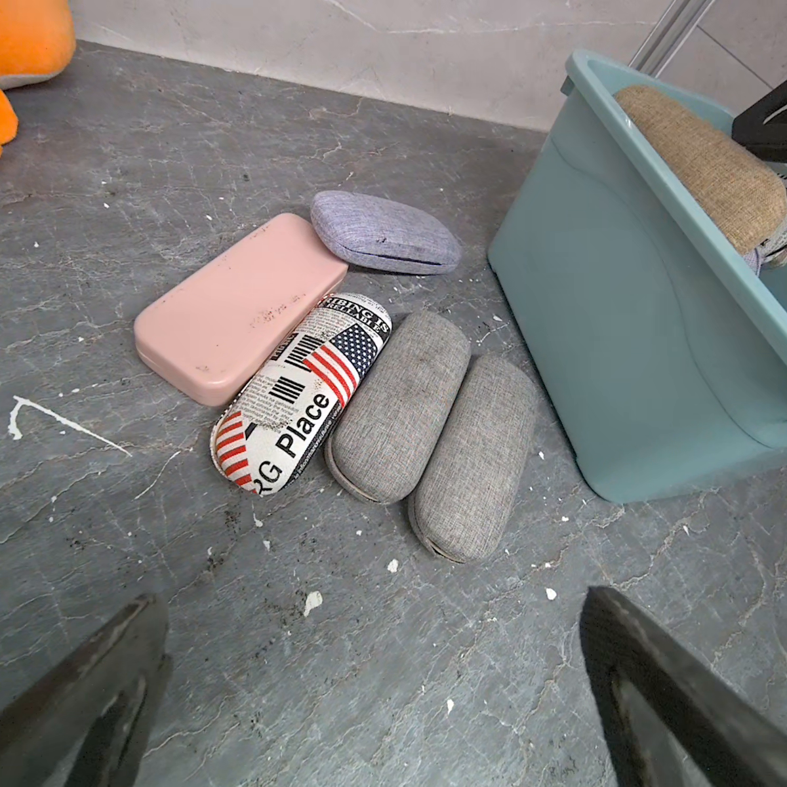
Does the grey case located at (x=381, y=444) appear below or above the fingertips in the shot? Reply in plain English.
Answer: The grey case located at (x=381, y=444) appears above the fingertips in the shot.
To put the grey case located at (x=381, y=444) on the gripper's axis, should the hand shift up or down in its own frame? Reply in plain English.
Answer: It's down in the gripper's frame.
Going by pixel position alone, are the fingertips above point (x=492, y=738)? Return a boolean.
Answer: True.
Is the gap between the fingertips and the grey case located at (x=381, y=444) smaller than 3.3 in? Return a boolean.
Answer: false
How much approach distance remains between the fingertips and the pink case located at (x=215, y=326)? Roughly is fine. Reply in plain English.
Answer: 8 in.
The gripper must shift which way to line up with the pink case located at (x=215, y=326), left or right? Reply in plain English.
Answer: That's left.
